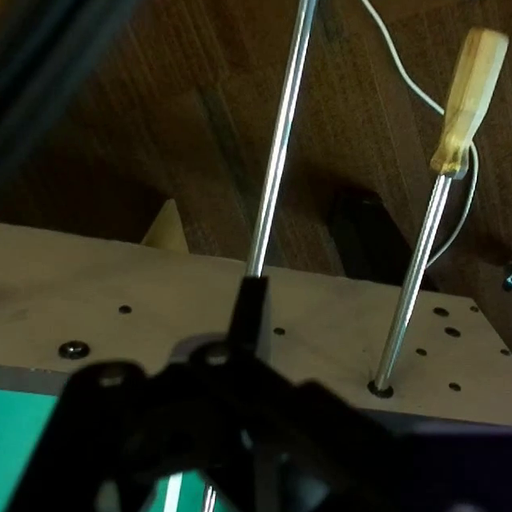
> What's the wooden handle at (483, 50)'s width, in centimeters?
Around 3.3 centimeters
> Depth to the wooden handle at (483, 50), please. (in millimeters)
Around 471 millimeters
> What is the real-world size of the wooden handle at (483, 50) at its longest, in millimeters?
Around 120 millimeters
